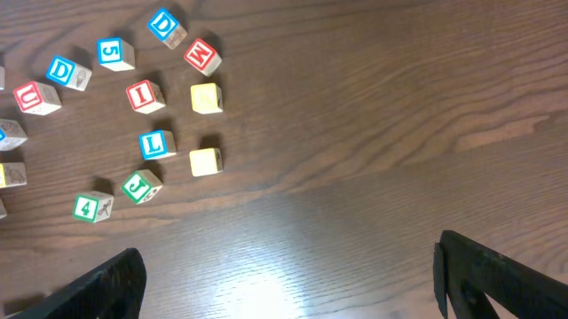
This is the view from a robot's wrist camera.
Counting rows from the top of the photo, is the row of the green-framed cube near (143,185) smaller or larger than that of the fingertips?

smaller

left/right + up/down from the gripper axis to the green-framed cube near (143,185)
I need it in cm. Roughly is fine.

left: 17, down: 10

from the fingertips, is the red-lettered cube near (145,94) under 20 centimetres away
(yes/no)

no

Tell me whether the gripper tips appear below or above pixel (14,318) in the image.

above

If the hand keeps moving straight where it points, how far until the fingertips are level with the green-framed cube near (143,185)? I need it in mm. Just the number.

232

